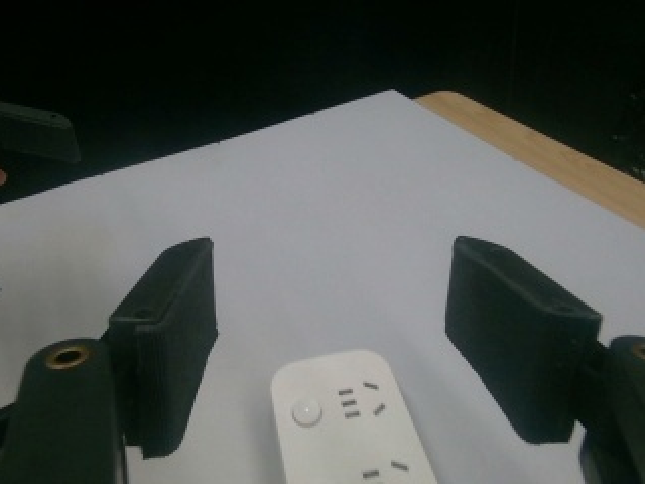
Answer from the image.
What distance separates the spot at pixel column 57, row 283 from the camera, in cm? -> 32.4
Let me know the depth of the spot at pixel column 432, row 115. (in cm) -> 55.0
How far from the camera would you say the spot at pixel column 345, row 152 is, in cm? -> 48.2
How far is the spot at pixel column 166, row 198 beyond the spot at pixel column 234, row 384 as seen from the camera, in cm? -> 13.9
Say how far the spot at pixel column 57, row 283 is from the spot at pixel column 277, row 162. (in cm) -> 24.0
Is the spot at pixel column 617, row 49 less than 92 centimetres out from the lens? Reply YES or NO. -> NO.
Distance, the spot at pixel column 345, row 152 to the spot at pixel column 234, row 384, in cm? -> 29.3
